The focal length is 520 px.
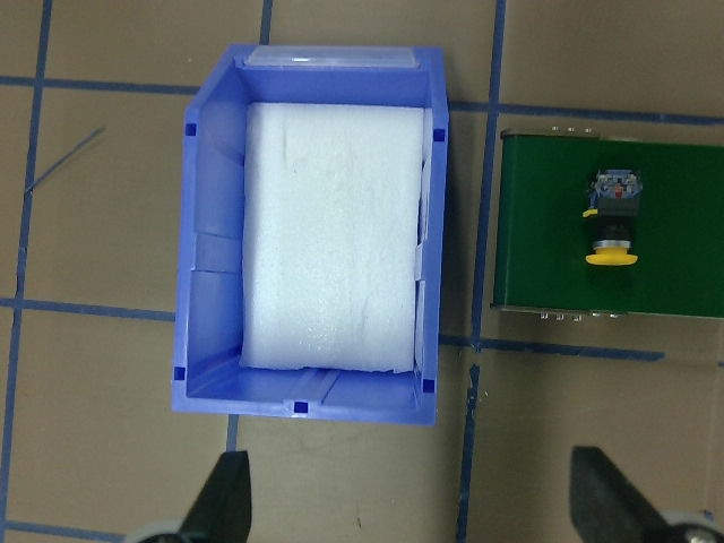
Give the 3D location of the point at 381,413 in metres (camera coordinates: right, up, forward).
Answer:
(0.012, -0.104, 0.390)

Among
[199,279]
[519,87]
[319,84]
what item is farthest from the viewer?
[519,87]

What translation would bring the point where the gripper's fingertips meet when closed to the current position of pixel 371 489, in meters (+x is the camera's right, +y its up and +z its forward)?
(-0.006, -0.159, 0.366)

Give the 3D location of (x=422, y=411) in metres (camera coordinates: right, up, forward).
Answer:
(0.042, -0.102, 0.388)

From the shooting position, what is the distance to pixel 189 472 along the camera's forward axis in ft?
1.76

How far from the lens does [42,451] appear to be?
546 mm

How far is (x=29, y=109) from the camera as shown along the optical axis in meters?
0.55

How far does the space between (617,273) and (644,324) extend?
0.10m

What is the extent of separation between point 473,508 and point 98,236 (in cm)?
47.1

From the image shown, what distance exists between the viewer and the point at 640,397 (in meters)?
0.51

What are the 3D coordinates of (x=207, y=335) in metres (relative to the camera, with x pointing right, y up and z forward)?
(-0.130, -0.051, 0.433)

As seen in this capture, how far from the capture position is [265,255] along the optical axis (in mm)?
500

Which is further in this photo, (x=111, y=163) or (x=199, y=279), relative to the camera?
(x=111, y=163)

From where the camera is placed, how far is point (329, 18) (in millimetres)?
534

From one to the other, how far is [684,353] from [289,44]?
500mm

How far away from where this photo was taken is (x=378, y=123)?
0.50 metres

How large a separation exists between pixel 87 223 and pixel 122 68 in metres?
0.17

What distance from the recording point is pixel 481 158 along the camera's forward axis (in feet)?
1.72

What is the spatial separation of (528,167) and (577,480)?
35.3cm

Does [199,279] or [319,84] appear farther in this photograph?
[319,84]

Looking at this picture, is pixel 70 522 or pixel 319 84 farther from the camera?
pixel 70 522

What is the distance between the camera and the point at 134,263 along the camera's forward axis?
0.54 metres

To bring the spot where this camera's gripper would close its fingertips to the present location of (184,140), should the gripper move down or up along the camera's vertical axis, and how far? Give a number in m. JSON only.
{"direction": "up", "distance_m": 0.158}

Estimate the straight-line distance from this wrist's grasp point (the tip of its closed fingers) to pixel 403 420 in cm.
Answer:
23.5

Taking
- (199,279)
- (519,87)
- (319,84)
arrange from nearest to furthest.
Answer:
(199,279), (319,84), (519,87)

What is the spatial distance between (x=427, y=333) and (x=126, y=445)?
355 millimetres

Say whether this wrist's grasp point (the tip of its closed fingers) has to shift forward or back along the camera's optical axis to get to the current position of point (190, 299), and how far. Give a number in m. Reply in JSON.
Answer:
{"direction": "forward", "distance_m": 0.239}
